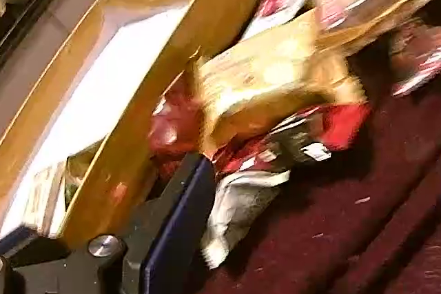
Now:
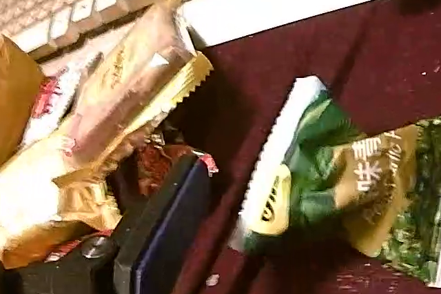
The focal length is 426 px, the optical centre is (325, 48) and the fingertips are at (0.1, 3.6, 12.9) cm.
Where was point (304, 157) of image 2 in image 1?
out of view
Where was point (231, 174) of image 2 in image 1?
out of view
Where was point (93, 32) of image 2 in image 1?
out of view
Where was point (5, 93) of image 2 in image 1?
out of view
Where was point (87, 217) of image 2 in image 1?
[326, 90]
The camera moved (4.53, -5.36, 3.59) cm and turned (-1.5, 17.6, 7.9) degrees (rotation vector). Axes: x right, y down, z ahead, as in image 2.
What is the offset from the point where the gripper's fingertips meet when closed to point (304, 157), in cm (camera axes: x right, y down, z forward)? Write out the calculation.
Same point in image 1: out of view, so can't triangulate
Depth by eye ≈ 10.7 cm
Right of the camera = (x − centre x) × depth / focal length = (304 − 325) × 10.7 / 426 = -0.5 cm
Down from the camera = (y − centre y) × depth / focal length = (157 − 48) × 10.7 / 426 = 2.7 cm
From the fingertips = (right, down, depth) − fingertips = (-0.5, 2.7, 10.7) − (0.1, 3.6, 12.9) = (-0.6, -0.9, -2.2) cm
Between the fingers? maybe
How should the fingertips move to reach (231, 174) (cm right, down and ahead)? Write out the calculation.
Same point in image 1: out of view, so can't triangulate
Depth by eye ≈ 15.3 cm
Right of the camera ≈ -3.6 cm
Down from the camera ≈ 4.7 cm
From the fingertips = (right, down, depth) − fingertips = (-3.6, 4.7, 15.3) − (0.1, 3.6, 12.9) = (-3.7, 1.1, 2.4) cm
Between the fingers? no
